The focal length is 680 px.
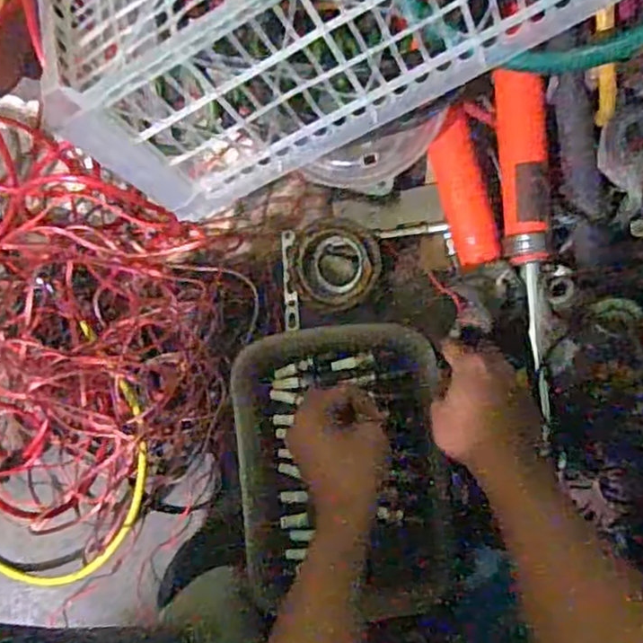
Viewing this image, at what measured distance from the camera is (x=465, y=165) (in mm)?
599

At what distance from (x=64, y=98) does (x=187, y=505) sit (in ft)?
1.207

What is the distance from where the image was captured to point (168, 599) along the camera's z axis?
61.3cm

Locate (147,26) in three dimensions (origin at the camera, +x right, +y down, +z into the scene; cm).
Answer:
(-10.8, -17.9, 42.9)

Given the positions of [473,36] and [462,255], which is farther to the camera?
[462,255]

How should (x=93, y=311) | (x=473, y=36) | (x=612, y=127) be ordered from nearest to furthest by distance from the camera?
(x=473, y=36) → (x=612, y=127) → (x=93, y=311)

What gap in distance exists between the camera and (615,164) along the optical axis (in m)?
0.556

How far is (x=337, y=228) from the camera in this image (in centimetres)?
63.8

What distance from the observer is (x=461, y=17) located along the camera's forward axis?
43.4 centimetres

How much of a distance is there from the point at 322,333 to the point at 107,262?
20.6 centimetres

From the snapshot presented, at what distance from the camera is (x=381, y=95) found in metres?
0.475

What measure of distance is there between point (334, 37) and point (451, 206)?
222mm

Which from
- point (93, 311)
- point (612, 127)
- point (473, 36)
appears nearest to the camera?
point (473, 36)

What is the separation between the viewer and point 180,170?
48.9 cm

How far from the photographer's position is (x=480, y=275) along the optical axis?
59.5 cm

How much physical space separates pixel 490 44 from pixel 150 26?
0.215 m

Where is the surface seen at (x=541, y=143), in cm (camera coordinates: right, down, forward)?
(17.5, -14.1, 57.6)

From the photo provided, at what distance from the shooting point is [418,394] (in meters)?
0.559

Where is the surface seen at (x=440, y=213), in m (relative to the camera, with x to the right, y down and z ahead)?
(0.103, -0.093, 0.614)

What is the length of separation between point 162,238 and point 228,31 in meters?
0.280

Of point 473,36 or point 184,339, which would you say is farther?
point 184,339

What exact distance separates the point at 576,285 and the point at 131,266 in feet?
1.268

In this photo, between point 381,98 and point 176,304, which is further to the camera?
point 176,304
